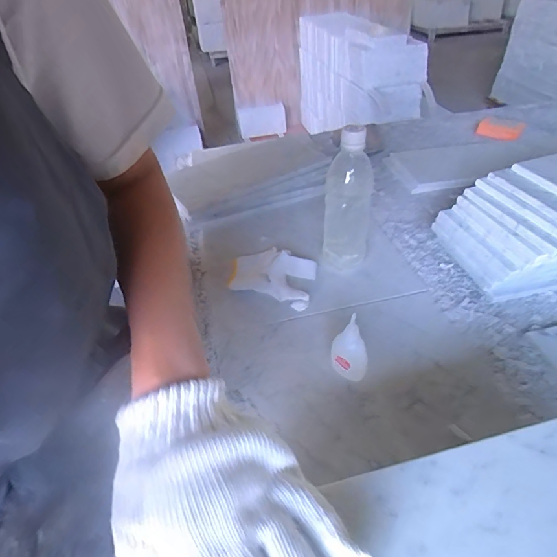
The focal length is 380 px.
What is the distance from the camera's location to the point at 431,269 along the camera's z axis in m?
0.586

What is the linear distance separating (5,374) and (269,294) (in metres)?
0.384

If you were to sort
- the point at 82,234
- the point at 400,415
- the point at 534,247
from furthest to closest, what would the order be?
the point at 534,247, the point at 400,415, the point at 82,234

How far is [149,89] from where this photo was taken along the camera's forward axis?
28.6 cm

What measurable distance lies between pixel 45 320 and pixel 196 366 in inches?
3.71

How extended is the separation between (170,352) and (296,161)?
1.869 feet

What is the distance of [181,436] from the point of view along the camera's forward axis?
0.214 meters

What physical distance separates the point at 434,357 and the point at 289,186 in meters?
0.405

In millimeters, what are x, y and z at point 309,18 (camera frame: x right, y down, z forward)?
(188, -1558, 2252)

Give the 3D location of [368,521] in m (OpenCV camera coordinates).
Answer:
(0.058, 0.155, 0.240)

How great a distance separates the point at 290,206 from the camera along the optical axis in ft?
2.376

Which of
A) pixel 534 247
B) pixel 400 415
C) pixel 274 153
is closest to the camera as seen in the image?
pixel 400 415

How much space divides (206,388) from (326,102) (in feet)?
7.180

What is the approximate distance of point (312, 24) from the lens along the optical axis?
219.1cm

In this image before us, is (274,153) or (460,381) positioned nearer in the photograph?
(460,381)

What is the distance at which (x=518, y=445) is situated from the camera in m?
0.272

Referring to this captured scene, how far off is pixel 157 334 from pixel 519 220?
1.511 feet

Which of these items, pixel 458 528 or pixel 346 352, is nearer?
pixel 458 528

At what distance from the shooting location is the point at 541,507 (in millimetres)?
243

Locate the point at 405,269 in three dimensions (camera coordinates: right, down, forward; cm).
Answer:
(19.5, -1.4, 58.0)

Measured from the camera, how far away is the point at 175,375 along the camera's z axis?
0.776ft

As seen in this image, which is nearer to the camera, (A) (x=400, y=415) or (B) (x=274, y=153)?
(A) (x=400, y=415)

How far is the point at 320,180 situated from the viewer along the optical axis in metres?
0.710
